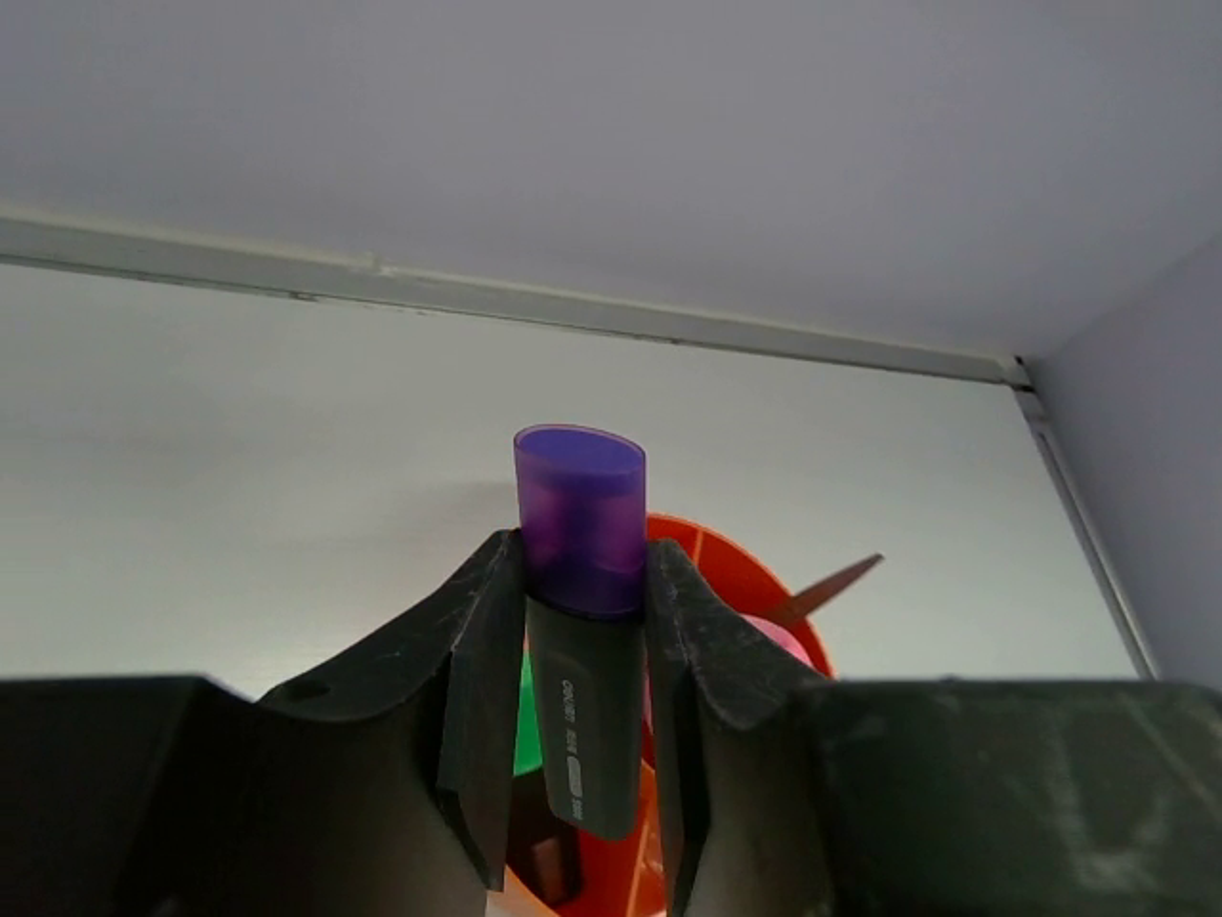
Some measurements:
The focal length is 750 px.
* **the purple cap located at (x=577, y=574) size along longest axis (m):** 0.036
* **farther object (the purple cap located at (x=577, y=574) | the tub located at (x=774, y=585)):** tub
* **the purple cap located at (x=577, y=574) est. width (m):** 0.022
